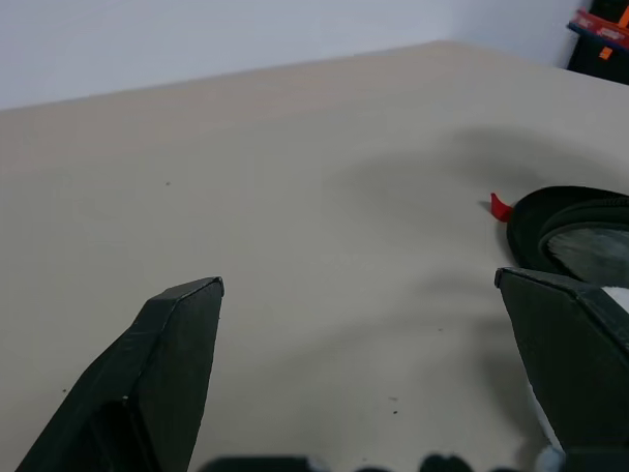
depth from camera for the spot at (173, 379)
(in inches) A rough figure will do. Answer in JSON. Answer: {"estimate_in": 3}
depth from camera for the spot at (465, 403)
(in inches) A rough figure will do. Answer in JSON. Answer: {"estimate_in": 7}
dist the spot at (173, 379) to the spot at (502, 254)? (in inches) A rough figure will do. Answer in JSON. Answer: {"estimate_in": 10}
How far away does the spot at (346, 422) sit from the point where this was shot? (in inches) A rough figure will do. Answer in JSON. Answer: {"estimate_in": 6}
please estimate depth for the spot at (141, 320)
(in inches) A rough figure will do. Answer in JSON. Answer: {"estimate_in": 3}
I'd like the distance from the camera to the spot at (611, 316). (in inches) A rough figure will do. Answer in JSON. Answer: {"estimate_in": 3}
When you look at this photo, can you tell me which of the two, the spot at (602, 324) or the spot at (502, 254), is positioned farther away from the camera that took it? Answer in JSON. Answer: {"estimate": "spot at (502, 254)"}
